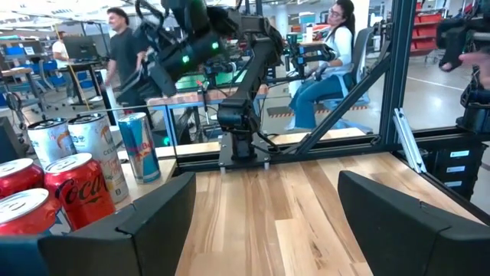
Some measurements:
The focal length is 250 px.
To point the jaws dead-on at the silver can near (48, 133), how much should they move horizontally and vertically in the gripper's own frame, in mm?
left 322, down 67

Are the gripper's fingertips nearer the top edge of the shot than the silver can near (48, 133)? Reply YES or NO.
NO.

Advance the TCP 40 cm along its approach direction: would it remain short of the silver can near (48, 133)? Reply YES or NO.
NO.

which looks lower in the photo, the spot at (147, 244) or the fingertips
The spot at (147, 244).

